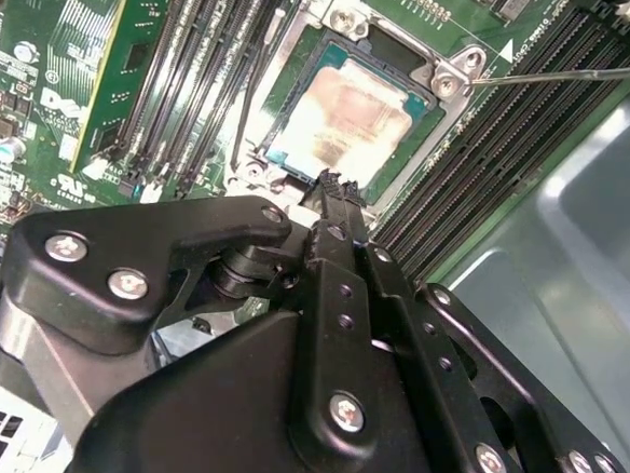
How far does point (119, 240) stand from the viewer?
0.249ft

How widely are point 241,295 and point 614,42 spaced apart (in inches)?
6.29

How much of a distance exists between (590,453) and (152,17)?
16.6cm

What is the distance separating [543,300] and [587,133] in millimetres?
73

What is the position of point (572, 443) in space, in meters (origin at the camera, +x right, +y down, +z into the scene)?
(0.051, 0.041, 0.086)

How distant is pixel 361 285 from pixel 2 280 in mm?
70

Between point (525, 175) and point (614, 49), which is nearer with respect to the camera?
point (614, 49)

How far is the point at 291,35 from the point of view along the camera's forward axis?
0.154m

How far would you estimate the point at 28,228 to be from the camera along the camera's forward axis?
0.067m

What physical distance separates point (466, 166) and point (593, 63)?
0.058 m

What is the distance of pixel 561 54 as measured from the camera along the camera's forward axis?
0.160 metres

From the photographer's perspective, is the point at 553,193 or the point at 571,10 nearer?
the point at 571,10

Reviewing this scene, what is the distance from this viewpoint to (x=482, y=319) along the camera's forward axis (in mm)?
194

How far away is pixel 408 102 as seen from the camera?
0.541 feet

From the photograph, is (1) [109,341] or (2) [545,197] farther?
(2) [545,197]

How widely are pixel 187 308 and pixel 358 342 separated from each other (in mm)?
42

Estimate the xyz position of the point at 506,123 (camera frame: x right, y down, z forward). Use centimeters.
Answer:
(7.8, -4.6, 17.5)

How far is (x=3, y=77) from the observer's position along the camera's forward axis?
16.3cm

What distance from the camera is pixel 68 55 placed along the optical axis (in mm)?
159

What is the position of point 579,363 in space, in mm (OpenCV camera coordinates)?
(89, 43, 146)

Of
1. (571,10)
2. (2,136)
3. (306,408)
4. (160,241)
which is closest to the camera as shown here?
(306,408)

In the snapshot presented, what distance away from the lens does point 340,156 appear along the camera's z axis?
6.91 inches

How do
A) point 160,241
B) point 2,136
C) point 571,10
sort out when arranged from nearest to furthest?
point 160,241 → point 571,10 → point 2,136
